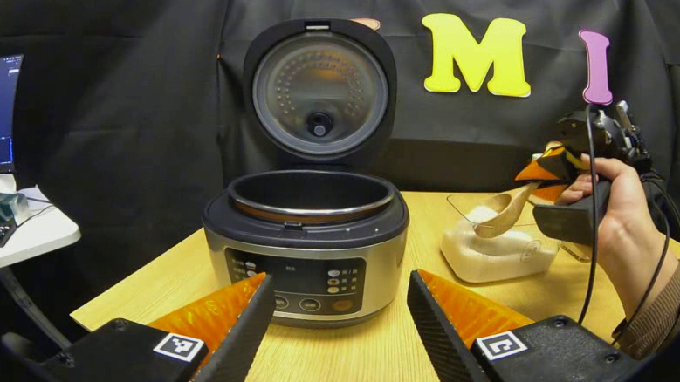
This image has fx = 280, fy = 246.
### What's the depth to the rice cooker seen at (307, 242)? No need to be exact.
9 in

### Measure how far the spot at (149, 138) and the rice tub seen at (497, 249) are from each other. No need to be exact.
38 in

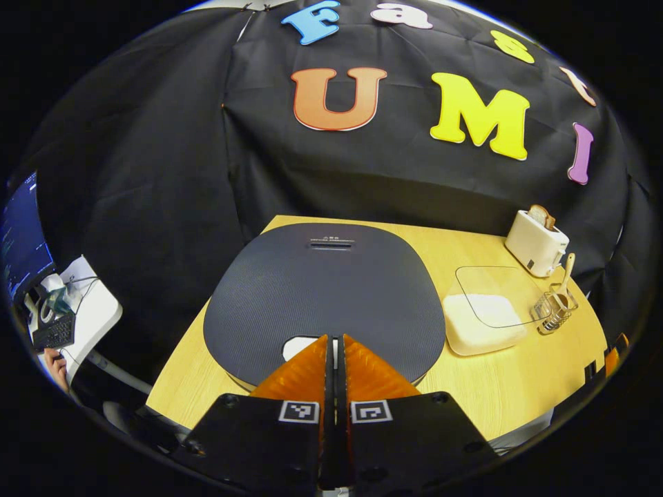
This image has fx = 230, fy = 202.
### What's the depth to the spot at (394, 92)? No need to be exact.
19 in

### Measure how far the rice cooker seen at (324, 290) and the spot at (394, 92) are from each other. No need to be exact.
26 in

